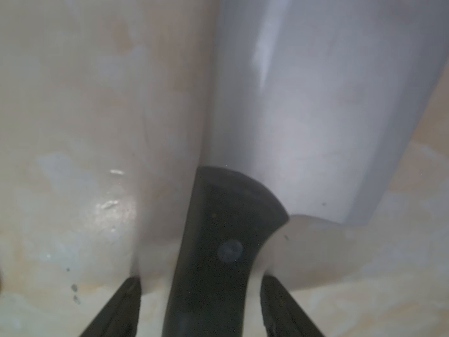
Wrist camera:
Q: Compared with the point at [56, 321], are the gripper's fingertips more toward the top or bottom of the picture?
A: Top.
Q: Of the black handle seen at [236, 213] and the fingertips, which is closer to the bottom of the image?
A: The fingertips.
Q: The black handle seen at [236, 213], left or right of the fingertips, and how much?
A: 11 millimeters to the right.
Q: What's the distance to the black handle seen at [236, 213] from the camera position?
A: Around 71 millimeters.
